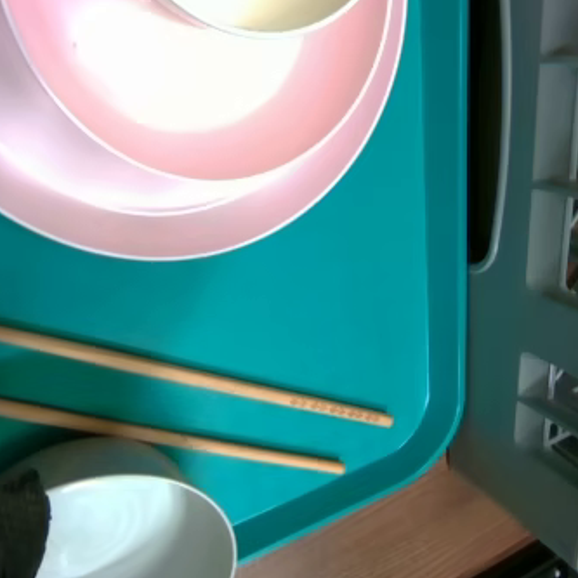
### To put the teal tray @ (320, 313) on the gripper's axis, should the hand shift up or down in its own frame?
Down

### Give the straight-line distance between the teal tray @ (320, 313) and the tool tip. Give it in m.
About 0.191 m

